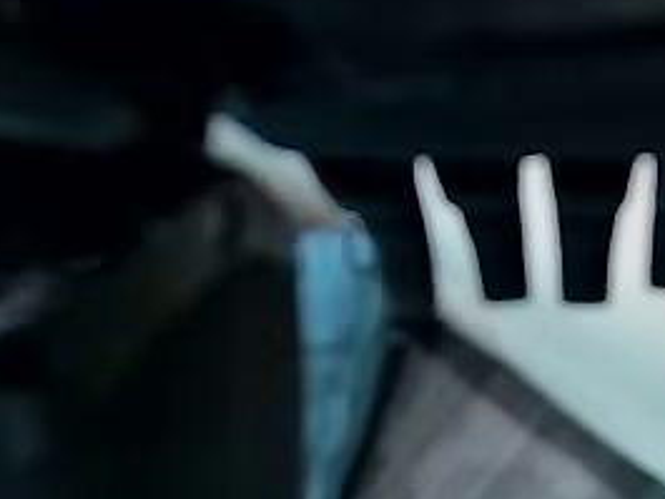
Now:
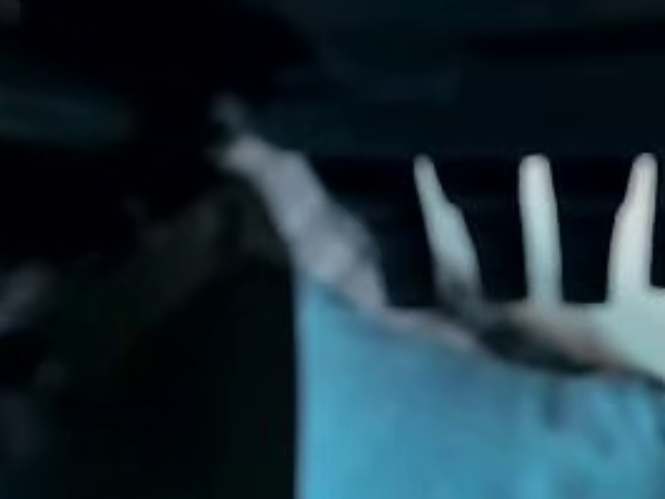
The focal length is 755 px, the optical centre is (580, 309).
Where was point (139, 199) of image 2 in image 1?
on the gripper
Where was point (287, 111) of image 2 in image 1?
on the gripper
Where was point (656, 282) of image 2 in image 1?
on the gripper
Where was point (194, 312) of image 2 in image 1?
on the gripper
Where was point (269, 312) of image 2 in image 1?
on the gripper
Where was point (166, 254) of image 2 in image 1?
on the gripper
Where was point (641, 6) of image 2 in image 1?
on the gripper
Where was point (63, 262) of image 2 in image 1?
on the gripper
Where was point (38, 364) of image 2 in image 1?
on the gripper
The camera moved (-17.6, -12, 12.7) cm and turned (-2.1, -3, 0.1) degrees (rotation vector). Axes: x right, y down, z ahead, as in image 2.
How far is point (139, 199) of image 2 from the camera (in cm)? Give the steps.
In image 1: it moves with the camera, so can't triangulate
Depth by eye ≈ 6.5 cm
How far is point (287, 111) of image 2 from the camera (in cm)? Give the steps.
In image 1: it moves with the camera, so can't triangulate
Depth by eye ≈ 6.8 cm
